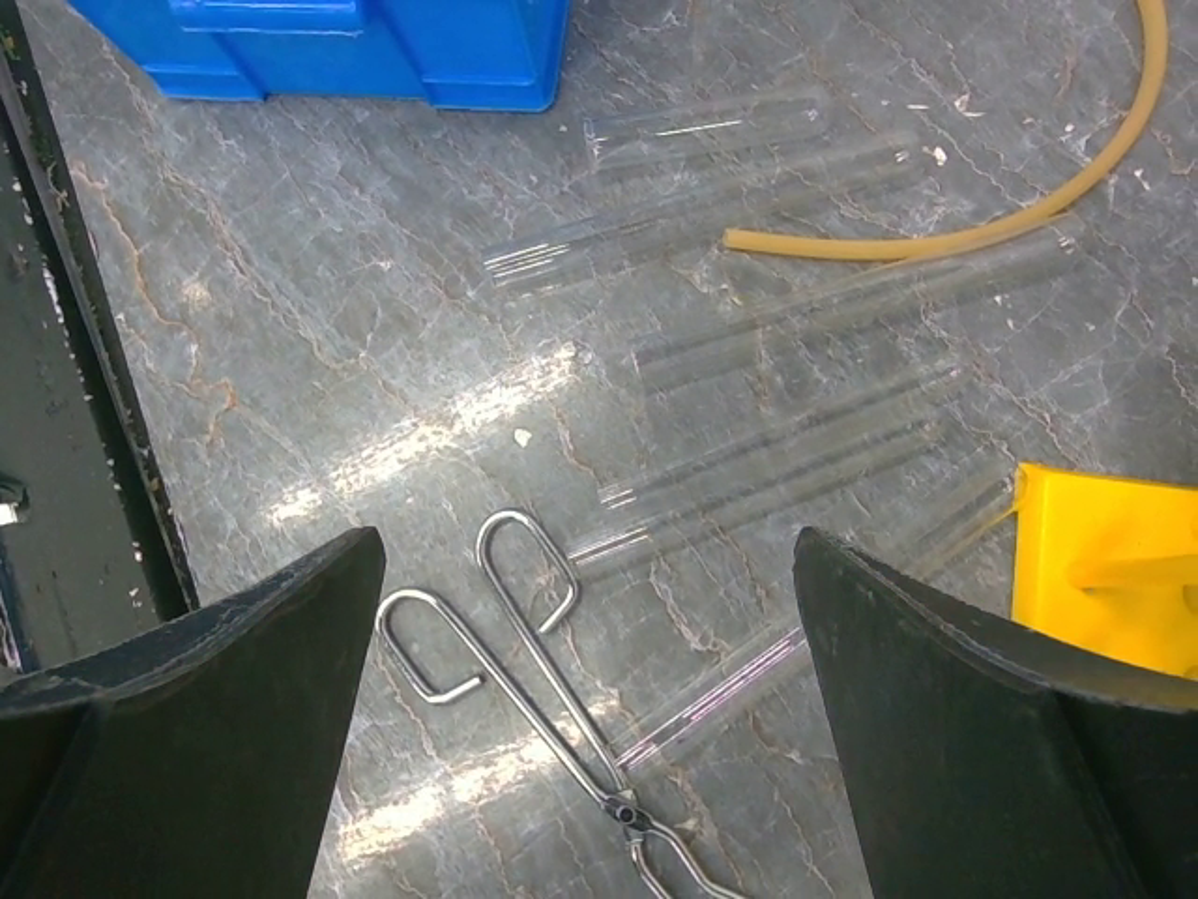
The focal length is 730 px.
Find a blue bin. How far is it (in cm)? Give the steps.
Position in the image: (455, 55)
Endpoints: (130, 56), (560, 56)
Span in the image = 560 - 130 = 430 px
True span ≈ 18.5 cm
Distance = focal length × true span / span in the image = 730 × 18.5 / 430 = 31.4 cm
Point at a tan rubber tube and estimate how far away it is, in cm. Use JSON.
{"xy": [783, 244], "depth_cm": 29.2}
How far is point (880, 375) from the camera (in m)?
0.282
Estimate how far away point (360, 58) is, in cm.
29.7
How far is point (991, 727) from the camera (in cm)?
7.7
